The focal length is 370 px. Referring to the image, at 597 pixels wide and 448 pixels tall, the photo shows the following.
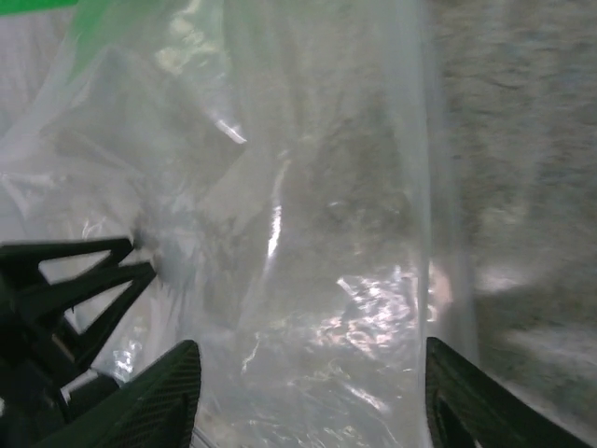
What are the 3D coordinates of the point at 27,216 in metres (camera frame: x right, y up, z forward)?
(-0.303, 0.009, 0.399)

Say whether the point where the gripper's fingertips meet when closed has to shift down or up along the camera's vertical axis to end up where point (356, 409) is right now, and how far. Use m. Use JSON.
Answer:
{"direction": "down", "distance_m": 0.036}

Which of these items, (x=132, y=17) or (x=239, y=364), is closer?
(x=132, y=17)

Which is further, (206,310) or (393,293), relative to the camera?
(206,310)

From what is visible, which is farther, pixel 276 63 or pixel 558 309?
pixel 276 63

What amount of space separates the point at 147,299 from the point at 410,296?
10.34 inches

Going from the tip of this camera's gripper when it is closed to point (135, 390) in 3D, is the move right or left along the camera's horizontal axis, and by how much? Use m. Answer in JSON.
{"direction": "left", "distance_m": 0.033}

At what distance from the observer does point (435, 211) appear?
0.09 meters

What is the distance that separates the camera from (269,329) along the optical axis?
0.556ft

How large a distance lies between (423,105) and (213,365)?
215mm

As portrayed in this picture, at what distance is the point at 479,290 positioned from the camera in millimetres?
87

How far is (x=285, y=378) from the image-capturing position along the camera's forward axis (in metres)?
0.17

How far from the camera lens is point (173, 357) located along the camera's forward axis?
0.08 meters

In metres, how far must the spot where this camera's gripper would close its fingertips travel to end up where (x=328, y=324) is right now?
0.04

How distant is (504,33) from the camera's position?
6.7cm

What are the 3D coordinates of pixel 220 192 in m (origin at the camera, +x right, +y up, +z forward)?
(-0.036, 0.014, 0.162)

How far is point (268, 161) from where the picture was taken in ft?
0.43

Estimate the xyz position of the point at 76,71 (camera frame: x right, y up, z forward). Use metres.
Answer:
(-0.160, 0.108, 0.255)

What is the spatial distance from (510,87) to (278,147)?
2.86 inches

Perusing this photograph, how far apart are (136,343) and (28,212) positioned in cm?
19.1

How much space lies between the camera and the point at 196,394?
0.09 metres

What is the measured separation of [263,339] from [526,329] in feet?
0.40

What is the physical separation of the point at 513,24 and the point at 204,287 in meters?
0.19

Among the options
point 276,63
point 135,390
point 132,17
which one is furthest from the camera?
point 132,17

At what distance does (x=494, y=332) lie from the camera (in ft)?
0.29

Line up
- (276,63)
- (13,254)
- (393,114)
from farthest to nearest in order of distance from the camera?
(13,254), (276,63), (393,114)

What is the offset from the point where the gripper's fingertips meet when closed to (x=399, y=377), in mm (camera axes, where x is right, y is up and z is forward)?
(29, -14, 21)
